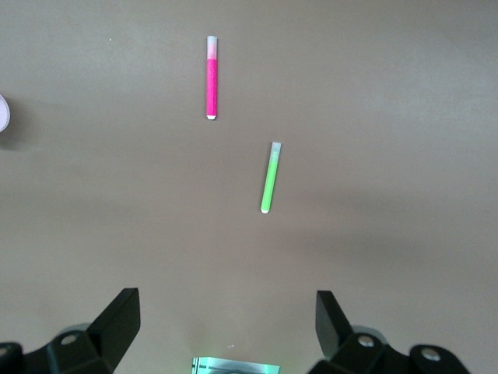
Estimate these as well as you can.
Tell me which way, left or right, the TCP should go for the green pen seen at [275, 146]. Right.
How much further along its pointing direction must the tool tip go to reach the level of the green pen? 15.3 inches.
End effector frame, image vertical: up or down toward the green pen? Up.
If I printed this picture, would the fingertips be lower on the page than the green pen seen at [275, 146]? Yes.
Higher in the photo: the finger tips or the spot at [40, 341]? The finger tips.
